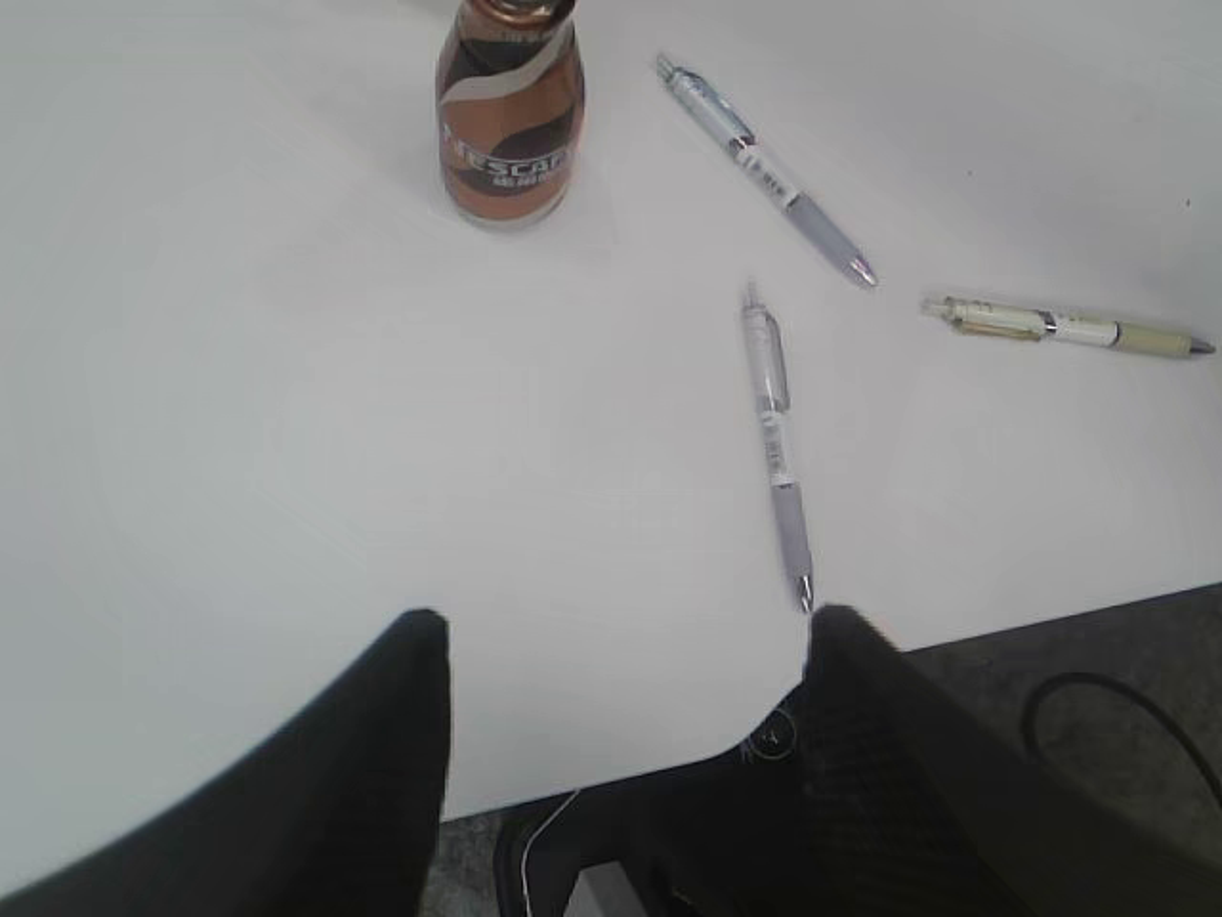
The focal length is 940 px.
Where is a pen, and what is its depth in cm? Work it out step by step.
Position in the image: (690, 86)
Opposite edges: (658, 55), (876, 286)
Apparent size = √((876 - 658)² + (286 - 55)²) = 318 px
Actual size ≈ 15.1 cm
Distance from the camera = focal length × actual size / apparent size = 940 × 15.1 / 318 = 44.6 cm
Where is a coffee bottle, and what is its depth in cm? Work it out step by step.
Position in the image: (510, 81)
Opposite edges: (438, 112), (583, 112)
Apparent size = 583 - 438 = 145 px
Actual size ≈ 5.4 cm
Distance from the camera = focal length × actual size / apparent size = 940 × 5.4 / 145 = 35.0 cm
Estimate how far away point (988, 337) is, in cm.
44.9
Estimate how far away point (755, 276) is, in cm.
43.7
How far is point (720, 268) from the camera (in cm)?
43.5
